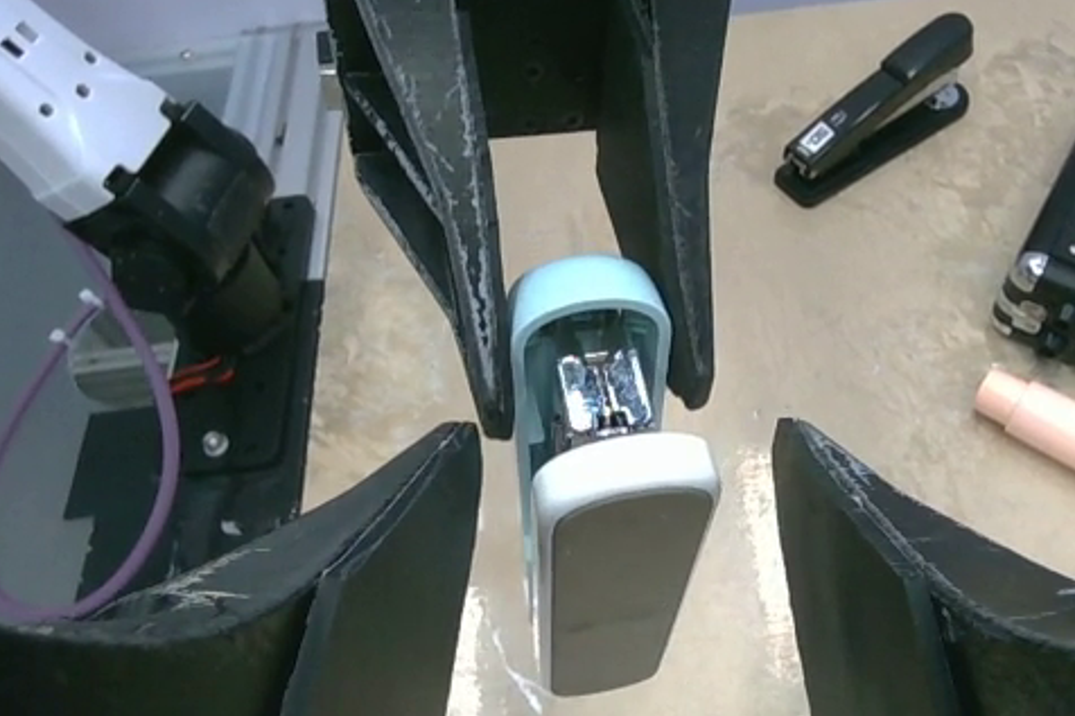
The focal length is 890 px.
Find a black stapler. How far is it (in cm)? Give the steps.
Position in the image: (877, 109)
Endpoints: (786, 193), (972, 49)
Apparent size = sqrt((972 - 786)^2 + (193 - 49)^2) = 235 px
Actual size: about 15.1 cm
Depth = focal length * actual size / apparent size = 890 * 15.1 / 235 = 57.2 cm
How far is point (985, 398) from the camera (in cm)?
46.3
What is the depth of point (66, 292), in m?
0.566
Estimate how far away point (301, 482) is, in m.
0.484
